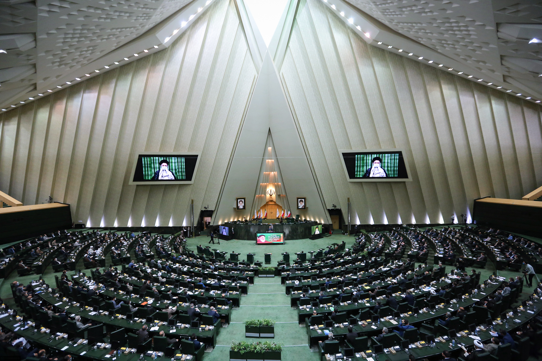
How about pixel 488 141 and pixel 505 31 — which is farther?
pixel 488 141

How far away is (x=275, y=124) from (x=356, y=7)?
1196 cm

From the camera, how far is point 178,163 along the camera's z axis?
78.6 feet

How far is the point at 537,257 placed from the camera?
1327 cm

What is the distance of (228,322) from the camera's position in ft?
29.7

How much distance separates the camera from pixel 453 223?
24375mm

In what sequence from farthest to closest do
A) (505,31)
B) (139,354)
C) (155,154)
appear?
(155,154) > (505,31) > (139,354)

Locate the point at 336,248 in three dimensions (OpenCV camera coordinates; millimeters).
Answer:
(4402, 4613, 18562)

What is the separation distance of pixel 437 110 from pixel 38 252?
28.1 metres

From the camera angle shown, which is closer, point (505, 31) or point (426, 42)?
point (505, 31)

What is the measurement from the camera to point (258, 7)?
22.2 m

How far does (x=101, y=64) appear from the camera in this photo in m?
18.2

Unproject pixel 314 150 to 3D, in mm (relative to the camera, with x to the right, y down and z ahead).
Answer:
(3903, -2700, 24875)

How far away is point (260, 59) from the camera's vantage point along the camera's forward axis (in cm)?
2402

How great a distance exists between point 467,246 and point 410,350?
14178 millimetres

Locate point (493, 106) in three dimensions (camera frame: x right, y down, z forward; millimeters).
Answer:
(15752, -5284, 19531)

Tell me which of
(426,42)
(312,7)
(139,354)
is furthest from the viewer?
(312,7)

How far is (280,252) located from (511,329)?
14179 mm

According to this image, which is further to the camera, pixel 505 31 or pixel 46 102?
pixel 46 102

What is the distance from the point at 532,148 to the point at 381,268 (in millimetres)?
16891

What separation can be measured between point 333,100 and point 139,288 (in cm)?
1905

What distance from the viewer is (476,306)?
7.81 metres

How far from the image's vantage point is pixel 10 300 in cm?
1086
